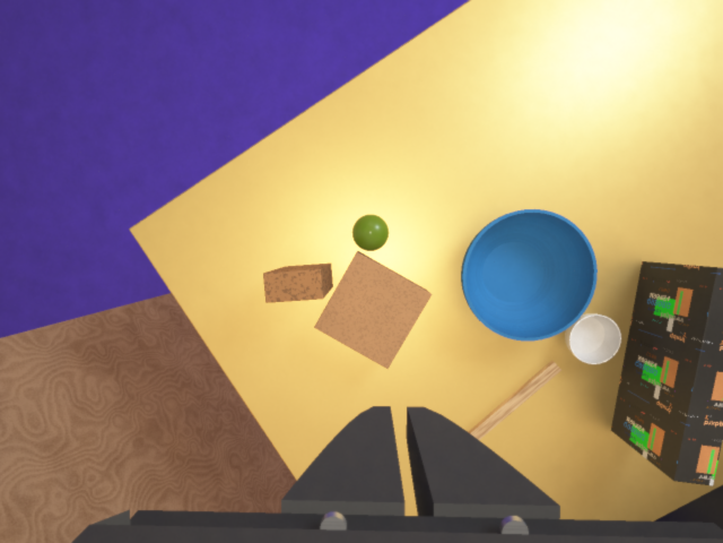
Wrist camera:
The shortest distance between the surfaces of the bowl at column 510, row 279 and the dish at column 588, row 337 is 1.8cm.
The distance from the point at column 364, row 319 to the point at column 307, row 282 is 8.3cm.
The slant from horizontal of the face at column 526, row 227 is 43 degrees.
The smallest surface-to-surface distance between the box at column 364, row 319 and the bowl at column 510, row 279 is 3.2cm.
